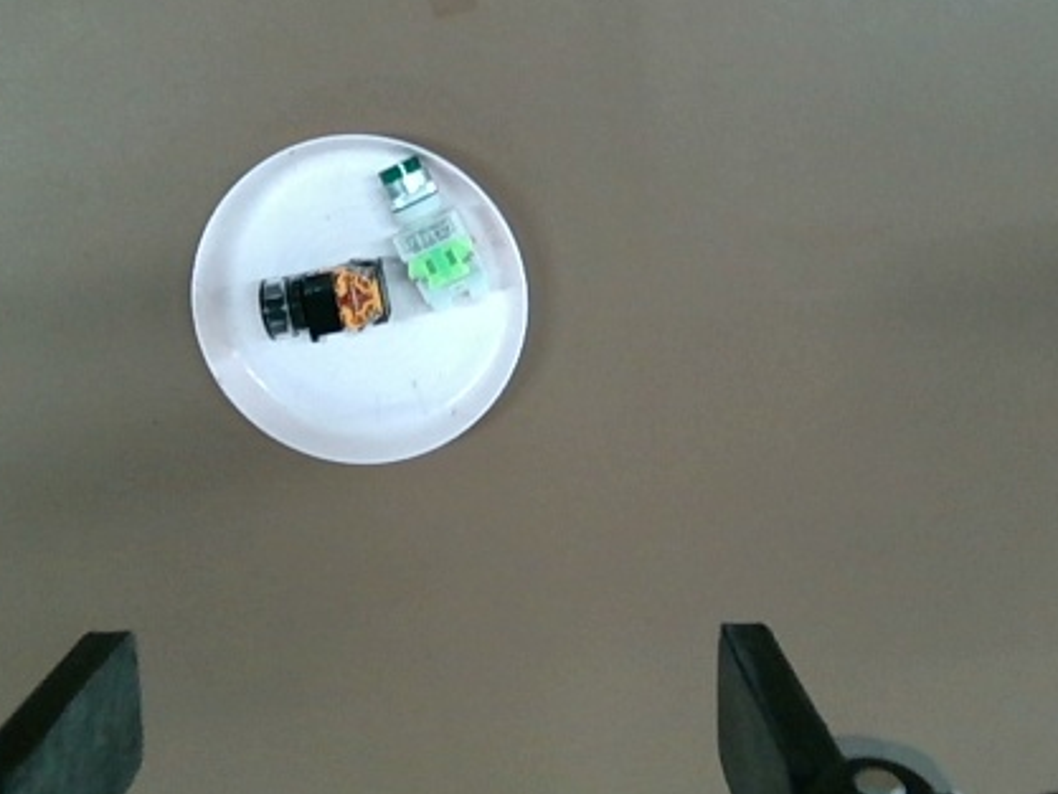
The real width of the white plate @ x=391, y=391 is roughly 185 mm.
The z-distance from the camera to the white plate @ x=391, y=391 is 568 mm.
